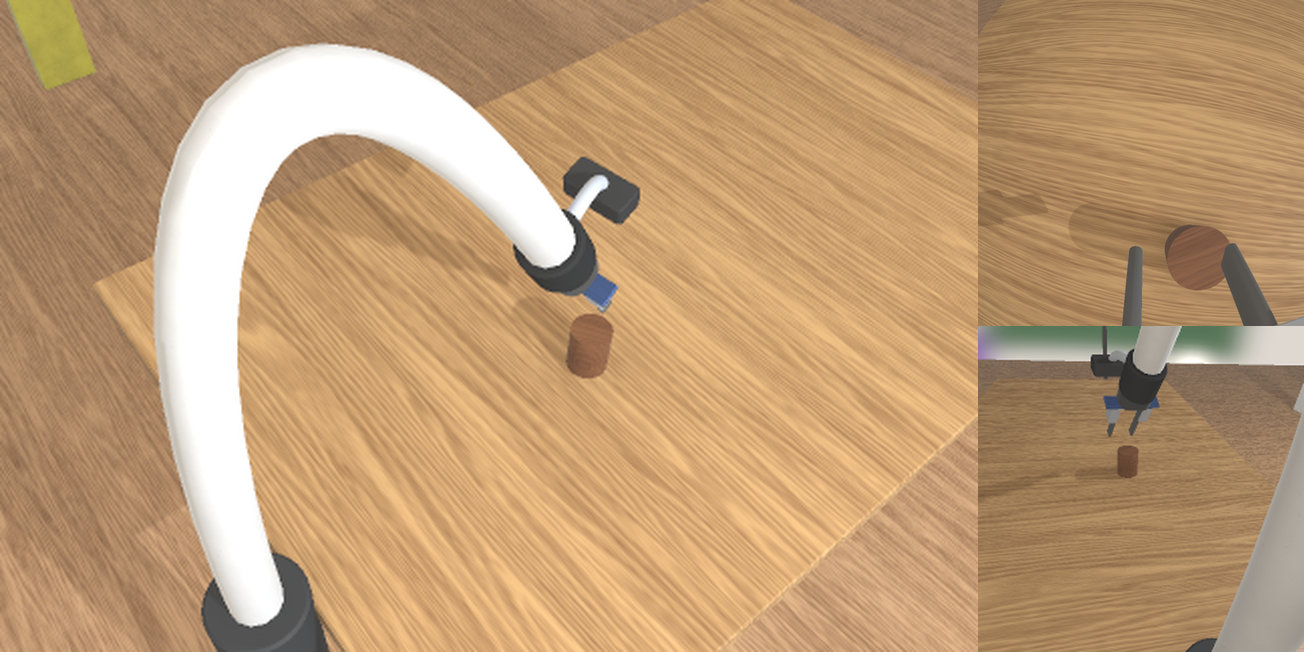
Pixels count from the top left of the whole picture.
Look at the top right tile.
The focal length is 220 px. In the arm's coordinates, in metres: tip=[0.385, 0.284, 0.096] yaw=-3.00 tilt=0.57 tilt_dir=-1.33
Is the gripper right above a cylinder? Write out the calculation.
Cylinder: at (1196, 256)
Where the gripper would land: (1177, 248)
Offset right in the picture ≈ 0.012 m
Offset up in the picture ≈ -0.006 m
Picture right, in the arm's axes = (cos(yaw), sin(yaw)) = (cos(-3.00), sin(-3.00)) = (-0.990, -0.141)
Picture up, in the arm's axes = (-sin(yaw), cos(yaw)) = (0.141, -0.990)
Move = offset right * picture right + offset up * picture up = 0.012 * (-0.990, -0.141) + (-0.006) * (0.141, -0.990) = (-0.013, 0.004) m
New position = tip + move = (0.385, 0.284) + (-0.013, 0.004) = (0.372, 0.288) m
Distance to move = sqrt((-0.013)^2 + 0.004^2) = 0.014 m
Lined up (within 0.02 m)? 0.014 < 0.02, so yes
